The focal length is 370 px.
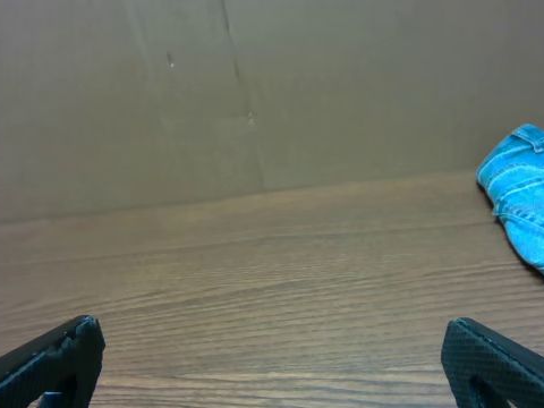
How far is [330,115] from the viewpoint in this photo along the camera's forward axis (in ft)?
1.887

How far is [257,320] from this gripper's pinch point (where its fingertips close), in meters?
0.284

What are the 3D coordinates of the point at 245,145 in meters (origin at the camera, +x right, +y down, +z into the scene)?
(-0.044, -0.097, 0.614)

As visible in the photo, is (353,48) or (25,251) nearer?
(353,48)

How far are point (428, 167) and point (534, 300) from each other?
0.308 meters

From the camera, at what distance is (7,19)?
1.851 feet

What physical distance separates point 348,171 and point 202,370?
400 mm

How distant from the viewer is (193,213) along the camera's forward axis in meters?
0.626

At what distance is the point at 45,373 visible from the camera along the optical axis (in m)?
0.073

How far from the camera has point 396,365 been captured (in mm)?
292

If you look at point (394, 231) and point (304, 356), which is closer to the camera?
point (304, 356)

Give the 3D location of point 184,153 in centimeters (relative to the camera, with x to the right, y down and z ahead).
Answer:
(-15.1, -8.7, 63.3)

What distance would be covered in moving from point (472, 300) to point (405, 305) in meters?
0.060

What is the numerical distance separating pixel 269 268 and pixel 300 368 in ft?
0.502

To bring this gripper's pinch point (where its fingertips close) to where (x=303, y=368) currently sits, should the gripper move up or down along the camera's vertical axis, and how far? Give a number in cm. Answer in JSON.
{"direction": "down", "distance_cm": 10.3}

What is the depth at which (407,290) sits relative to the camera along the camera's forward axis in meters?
0.365

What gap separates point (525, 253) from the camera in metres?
0.360

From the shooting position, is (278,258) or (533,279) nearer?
(533,279)

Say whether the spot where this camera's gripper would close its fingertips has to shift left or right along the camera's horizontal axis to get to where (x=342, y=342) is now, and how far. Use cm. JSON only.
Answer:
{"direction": "right", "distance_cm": 6.3}

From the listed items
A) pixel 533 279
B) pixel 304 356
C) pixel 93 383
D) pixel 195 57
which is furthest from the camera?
pixel 195 57

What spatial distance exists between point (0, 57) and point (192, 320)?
1.807ft

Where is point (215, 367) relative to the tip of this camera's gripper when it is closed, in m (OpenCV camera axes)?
(-0.049, 0.109, 0.228)

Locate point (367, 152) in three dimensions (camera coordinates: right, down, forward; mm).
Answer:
(155, -84, 595)

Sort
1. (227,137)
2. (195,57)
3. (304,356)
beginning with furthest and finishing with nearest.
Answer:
(227,137), (195,57), (304,356)

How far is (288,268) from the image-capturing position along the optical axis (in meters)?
0.437

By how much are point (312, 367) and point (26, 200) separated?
682mm

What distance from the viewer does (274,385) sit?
0.969 ft
